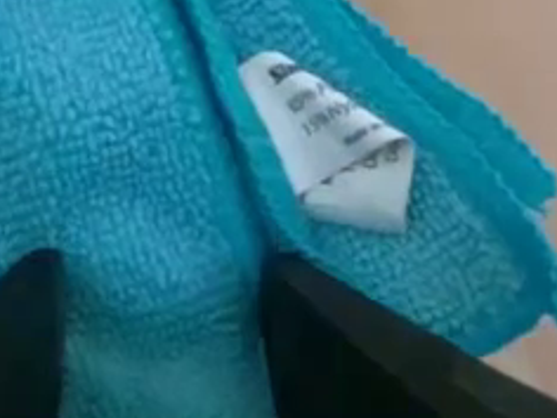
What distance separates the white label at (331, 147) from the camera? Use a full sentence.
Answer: The white label at (331, 147) appears at a camera distance of 11.5 cm.
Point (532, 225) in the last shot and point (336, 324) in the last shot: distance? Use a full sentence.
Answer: The Euclidean distance from point (532, 225) in the last shot to point (336, 324) in the last shot measures 4.9 cm.
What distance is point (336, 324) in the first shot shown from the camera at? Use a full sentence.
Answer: Point (336, 324) in the first shot shown has a depth from the camera of 8.6 cm.
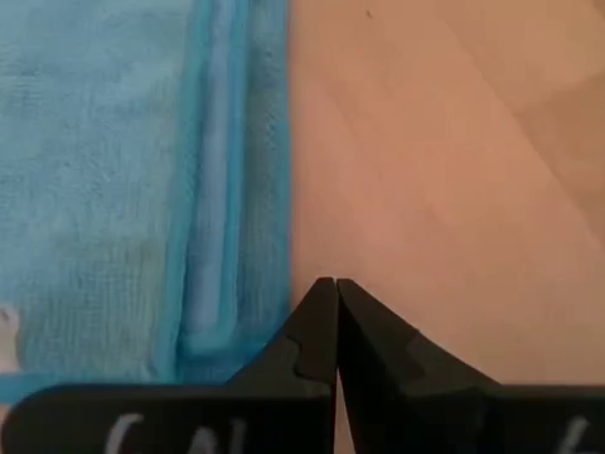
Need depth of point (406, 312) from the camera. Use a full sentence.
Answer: The distance between the camera and point (406, 312) comes out to 11.1 cm.
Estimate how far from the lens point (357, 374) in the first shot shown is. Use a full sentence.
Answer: Measured from the camera, point (357, 374) in the first shot shown is 8.2 cm away.
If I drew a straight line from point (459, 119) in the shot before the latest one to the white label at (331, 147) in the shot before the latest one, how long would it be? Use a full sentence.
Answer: Measured in 3D, the distance from point (459, 119) in the shot before the latest one to the white label at (331, 147) in the shot before the latest one is 2.5 cm.
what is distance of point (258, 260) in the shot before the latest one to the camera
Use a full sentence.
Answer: From where the picture was taken, point (258, 260) in the shot before the latest one is about 11.2 cm away.
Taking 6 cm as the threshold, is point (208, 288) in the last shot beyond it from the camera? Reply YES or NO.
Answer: YES
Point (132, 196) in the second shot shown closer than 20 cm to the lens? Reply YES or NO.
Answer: YES
